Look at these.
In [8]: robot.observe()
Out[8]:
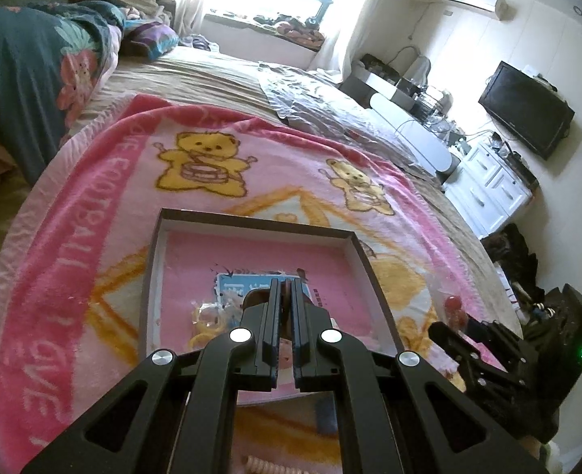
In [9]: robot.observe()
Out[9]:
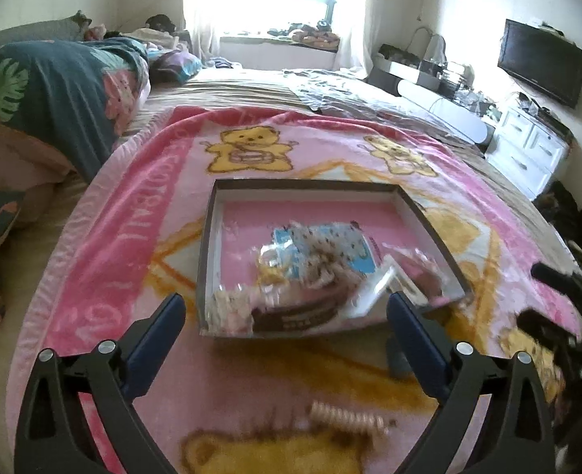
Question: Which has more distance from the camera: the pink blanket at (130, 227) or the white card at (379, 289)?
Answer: The pink blanket.

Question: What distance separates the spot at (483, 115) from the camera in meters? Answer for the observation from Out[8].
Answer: 1.431 m.

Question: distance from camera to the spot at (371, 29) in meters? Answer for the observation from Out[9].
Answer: 1.954 m.

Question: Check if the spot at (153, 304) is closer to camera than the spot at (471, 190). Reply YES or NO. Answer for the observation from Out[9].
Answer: YES.

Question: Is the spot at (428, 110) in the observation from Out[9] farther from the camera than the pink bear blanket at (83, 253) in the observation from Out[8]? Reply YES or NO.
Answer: YES.

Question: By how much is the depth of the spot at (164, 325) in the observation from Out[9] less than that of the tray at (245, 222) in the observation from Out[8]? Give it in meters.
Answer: 0.256 m.

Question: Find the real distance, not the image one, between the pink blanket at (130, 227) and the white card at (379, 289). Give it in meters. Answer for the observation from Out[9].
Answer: 0.324 m.

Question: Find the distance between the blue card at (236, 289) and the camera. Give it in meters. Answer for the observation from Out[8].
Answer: 0.296 m.

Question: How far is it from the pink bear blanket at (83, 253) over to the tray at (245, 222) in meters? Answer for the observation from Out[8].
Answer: 0.229 m.

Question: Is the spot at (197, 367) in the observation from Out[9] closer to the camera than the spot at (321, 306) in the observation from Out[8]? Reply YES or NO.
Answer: YES.

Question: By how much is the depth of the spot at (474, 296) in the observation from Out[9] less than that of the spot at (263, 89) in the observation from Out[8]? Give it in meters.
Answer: 0.602 m.

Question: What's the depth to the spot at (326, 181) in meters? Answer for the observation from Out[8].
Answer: 0.564 m.

